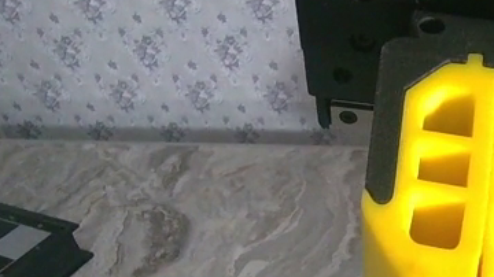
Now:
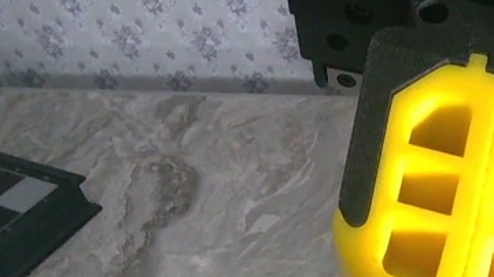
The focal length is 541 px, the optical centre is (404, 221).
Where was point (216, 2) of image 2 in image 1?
[209, 57]
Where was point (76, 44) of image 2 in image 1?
[73, 98]
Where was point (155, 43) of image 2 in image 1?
[150, 96]
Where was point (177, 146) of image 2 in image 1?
[169, 194]
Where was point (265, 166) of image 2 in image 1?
[254, 213]
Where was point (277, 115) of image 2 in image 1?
[267, 164]
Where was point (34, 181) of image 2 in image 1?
[28, 229]
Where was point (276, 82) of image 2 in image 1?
[266, 133]
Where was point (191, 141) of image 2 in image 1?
[183, 190]
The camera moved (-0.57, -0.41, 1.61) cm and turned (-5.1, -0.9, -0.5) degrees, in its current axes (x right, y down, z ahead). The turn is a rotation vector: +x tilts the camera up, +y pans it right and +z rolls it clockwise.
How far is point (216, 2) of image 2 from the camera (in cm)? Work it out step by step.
Same point in image 1: (209, 57)
Lens distortion: small
With the camera's turn undone = (209, 57) rotated by (5.1, 0.9, 0.5) degrees = (214, 2)
Parallax in x = 214 - 216 = -2 px, too small to triangulate
Depth by eye: about 69.9 cm
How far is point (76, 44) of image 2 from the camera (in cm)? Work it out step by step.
Same point in image 1: (73, 98)
Lens distortion: too large to triangulate
Depth by eye: about 76.0 cm
